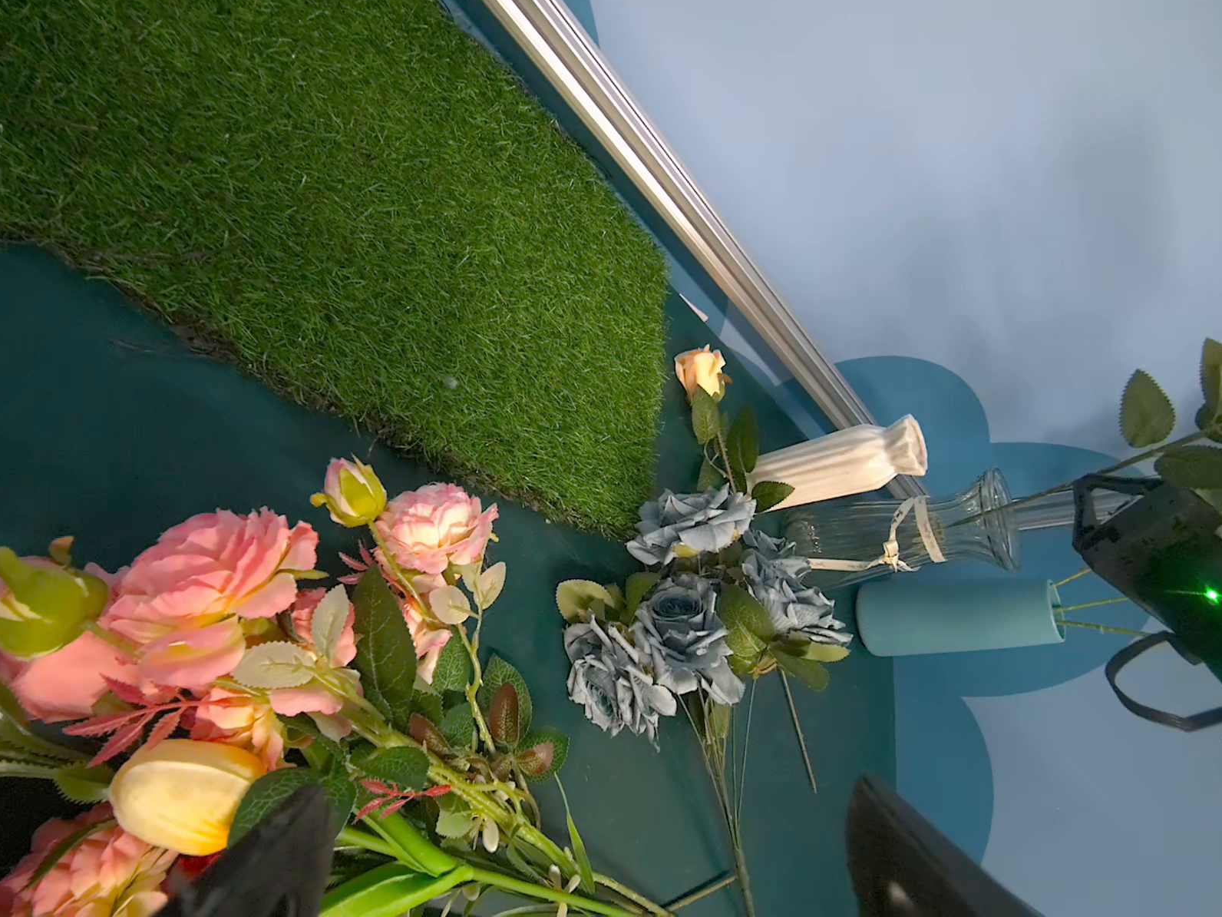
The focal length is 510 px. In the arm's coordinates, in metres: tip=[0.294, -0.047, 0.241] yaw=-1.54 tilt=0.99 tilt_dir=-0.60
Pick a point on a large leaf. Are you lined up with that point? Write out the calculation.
Large leaf: at (386, 646)
Where the gripper would land if lowered straight down: (325, 712)
Error right in the picture ~ 0.023 m
Error up in the picture ~ 0.023 m
Picture right, in the arm's axes = (cos(yaw), sin(yaw)) = (cos(-1.54), sin(-1.54)) = (0.031, -1.000)
Picture up, in the arm's axes = (-sin(yaw), cos(yaw)) = (1.000, 0.031)
Move = error right * picture right + error up * picture up = 0.023 * (0.031, -1.000) + 0.023 * (1.000, 0.031) = (0.024, -0.022) m
Goal = tip + move = (0.294, -0.047) + (0.024, -0.022) = (0.318, -0.069) m
Length of the move = sqrt(0.024**2 + (-0.022)**2) = 0.033 m
Lined up (within 0.02 m)? 0.033 >= 0.02, so no
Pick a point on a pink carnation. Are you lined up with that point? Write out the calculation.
Pink carnation: at (432, 524)
Where the gripper would land if lowered straight down: (325, 712)
Error right in the picture ~ 0.039 m
Error up in the picture ~ 0.077 m
Picture right, in the arm's axes = (cos(yaw), sin(yaw)) = (cos(-1.54), sin(-1.54)) = (0.031, -1.000)
Picture up, in the arm's axes = (-sin(yaw), cos(yaw)) = (1.000, 0.031)
Move = error right * picture right + error up * picture up = 0.039 * (0.031, -1.000) + 0.077 * (1.000, 0.031) = (0.078, -0.037) m
Goal = tip + move = (0.294, -0.047) + (0.078, -0.037) = (0.372, -0.084) m
Length of the move = sqrt(0.078**2 + (-0.037)**2) = 0.086 m
Lined up (within 0.02 m)? 0.086 >= 0.02, so no
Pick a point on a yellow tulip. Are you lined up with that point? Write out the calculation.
Yellow tulip: at (176, 790)
Where the gripper would land if lowered straight down: (325, 712)
Error right in the picture ~ -0.046 m
Error up in the picture ~ -0.020 m
Picture right, in the arm's axes = (cos(yaw), sin(yaw)) = (cos(-1.54), sin(-1.54)) = (0.031, -1.000)
Picture up, in the arm's axes = (-sin(yaw), cos(yaw)) = (1.000, 0.031)
Move = error right * picture right + error up * picture up = -0.046 * (0.031, -1.000) + (-0.020) * (1.000, 0.031) = (-0.021, 0.045) m
Goal = tip + move = (0.294, -0.047) + (-0.021, 0.045) = (0.273, -0.002) m
Length of the move = sqrt((-0.021)**2 + 0.045**2) = 0.050 m
Lined up (within 0.02 m)? 0.050 >= 0.02, so no
